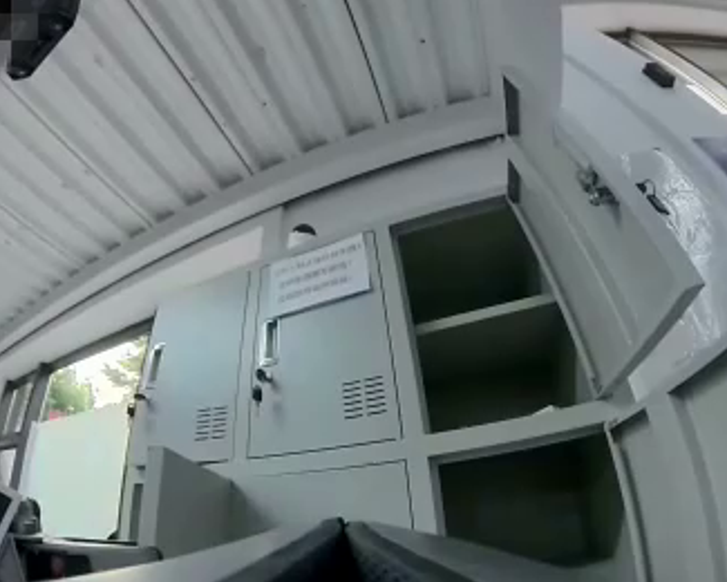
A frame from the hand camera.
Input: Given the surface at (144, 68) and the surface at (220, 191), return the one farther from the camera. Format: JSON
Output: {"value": "surface at (220, 191)"}
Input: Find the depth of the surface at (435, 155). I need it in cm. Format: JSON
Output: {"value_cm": 156}
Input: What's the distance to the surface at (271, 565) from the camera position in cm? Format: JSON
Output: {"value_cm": 6}
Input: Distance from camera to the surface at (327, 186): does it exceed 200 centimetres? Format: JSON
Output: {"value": false}
